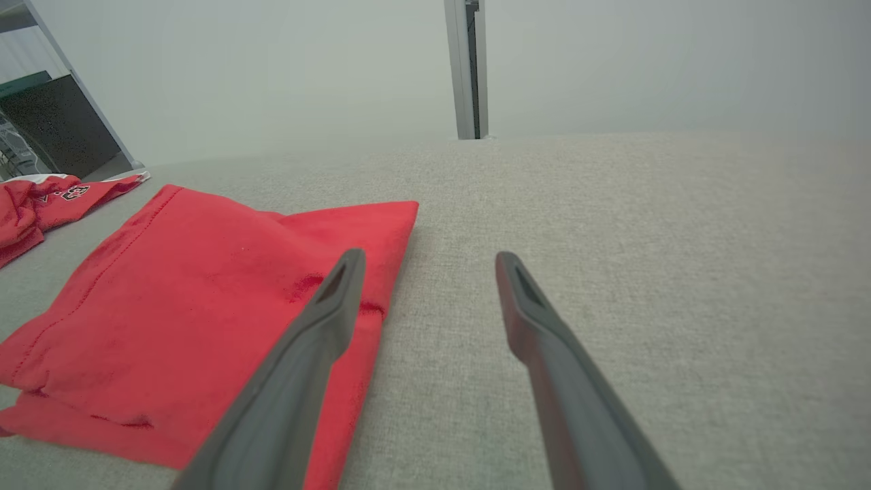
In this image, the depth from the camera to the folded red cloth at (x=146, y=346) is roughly seven inches.
